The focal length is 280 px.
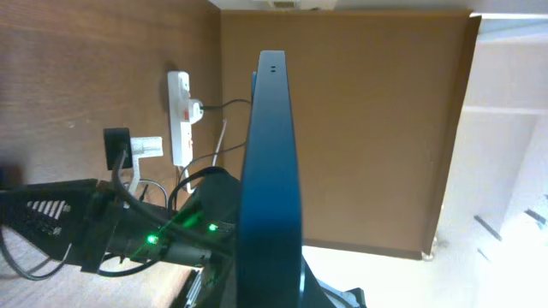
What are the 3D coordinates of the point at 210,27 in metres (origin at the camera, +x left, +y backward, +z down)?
(0.188, -0.808, -0.371)

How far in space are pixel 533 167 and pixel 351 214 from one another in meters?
2.225

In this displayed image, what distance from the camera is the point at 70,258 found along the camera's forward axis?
240 mm

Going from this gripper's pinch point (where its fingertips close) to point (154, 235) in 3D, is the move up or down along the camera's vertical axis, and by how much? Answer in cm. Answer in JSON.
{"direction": "down", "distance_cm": 4.6}

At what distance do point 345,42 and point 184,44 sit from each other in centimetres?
50.4

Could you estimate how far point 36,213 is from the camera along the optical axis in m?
0.240

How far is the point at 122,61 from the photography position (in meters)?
0.427

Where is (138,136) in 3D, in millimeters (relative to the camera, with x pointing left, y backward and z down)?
(237, -481, -32)

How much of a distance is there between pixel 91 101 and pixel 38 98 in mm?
75

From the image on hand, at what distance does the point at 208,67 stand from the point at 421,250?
3.214 ft

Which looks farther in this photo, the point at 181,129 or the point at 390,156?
the point at 390,156

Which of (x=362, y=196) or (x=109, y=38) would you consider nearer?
(x=109, y=38)

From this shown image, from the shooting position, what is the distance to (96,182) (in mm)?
279

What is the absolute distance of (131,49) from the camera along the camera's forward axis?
17.59 inches

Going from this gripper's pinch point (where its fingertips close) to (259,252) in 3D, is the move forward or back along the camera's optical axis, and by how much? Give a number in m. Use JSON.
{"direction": "back", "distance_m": 0.029}

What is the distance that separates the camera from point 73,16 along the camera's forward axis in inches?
13.03

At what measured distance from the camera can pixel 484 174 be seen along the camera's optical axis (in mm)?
2404

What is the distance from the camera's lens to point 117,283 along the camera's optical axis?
1.461 ft

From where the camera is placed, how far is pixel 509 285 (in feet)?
7.621

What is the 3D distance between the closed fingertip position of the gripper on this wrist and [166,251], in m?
0.226

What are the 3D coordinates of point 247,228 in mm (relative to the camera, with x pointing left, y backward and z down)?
(7, -67, 18)

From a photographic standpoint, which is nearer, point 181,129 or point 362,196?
point 181,129

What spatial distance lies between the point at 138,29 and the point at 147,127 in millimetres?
166

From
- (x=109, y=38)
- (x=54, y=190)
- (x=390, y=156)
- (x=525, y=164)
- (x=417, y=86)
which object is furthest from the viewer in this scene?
(x=525, y=164)

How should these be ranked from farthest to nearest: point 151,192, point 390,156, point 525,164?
point 525,164
point 390,156
point 151,192

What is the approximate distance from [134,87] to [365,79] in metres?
0.692

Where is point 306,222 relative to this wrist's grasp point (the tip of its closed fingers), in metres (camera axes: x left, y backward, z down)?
(-0.120, -0.960, 0.222)
